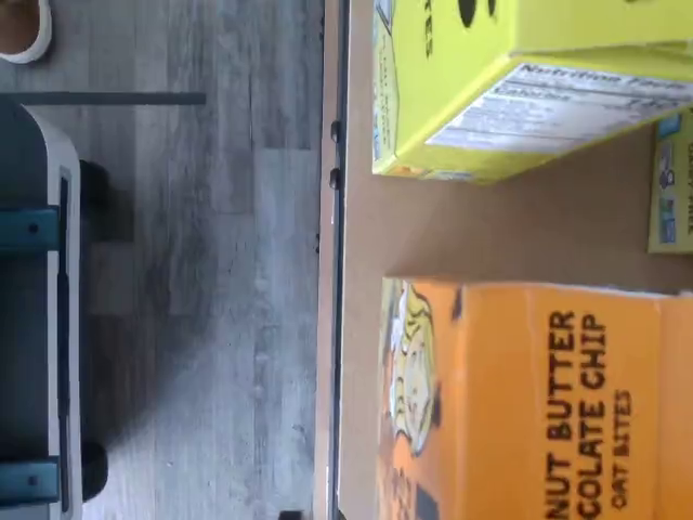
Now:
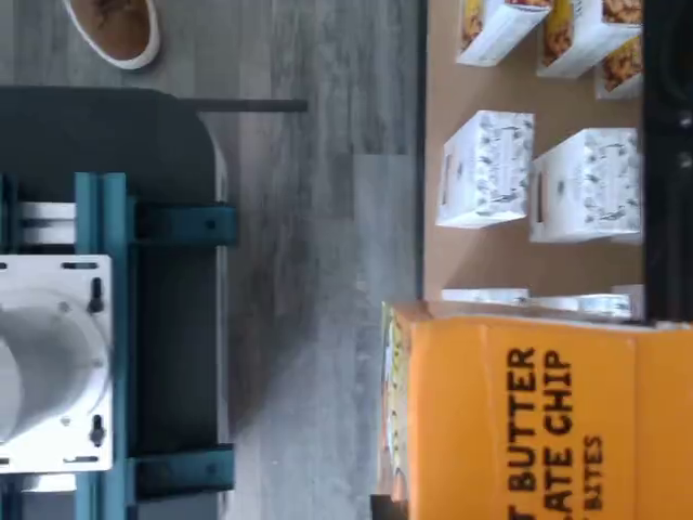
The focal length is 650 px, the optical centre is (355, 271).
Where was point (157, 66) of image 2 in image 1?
[51, 60]
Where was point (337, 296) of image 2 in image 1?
[236, 295]
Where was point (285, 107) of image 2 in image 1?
[182, 100]
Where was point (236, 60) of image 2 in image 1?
[131, 51]
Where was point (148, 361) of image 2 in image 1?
out of view
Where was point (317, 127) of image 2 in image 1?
[216, 121]
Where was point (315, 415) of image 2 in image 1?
[212, 417]
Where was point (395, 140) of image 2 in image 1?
[298, 134]
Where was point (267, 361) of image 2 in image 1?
[163, 361]
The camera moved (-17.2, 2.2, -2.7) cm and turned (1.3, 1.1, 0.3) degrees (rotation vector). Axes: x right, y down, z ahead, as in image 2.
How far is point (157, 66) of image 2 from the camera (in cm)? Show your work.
Same point in image 1: (51, 60)
Lens distortion: small
With the camera's turn undone = (51, 60) rotated by (-1.3, -1.1, -0.3) degrees = (37, 76)
Parallax in x = 37 − 157 = -120 px
Pixels from centre = 37 − 355 = -318 px
Depth = (focal length × move right − pixels from centre × move ahead) ÷ parallax = (650 × (-17.2) − (-318) × (-2.7)) ÷ (-120) = (-11180 − 858.6) ÷ (-120) = -12038.6 ÷ (-120) = 100.3 cm
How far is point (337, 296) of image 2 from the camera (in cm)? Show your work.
Same point in image 1: (236, 295)
Lens distortion: small
With the camera's turn undone = (236, 295) rotated by (-1.3, -1.1, -0.3) degrees = (223, 311)
Parallax in x = 223 − 337 = -114 px
Pixels from centre = 223 − 355 = -132 px
Depth = (focal length × move right − pixels from centre × move ahead) ÷ parallax = (650 × (-17.2) − (-132) × (-2.7)) ÷ (-114) = (-11180 − 356.4) ÷ (-114) = -11536.4 ÷ (-114) = 101.2 cm
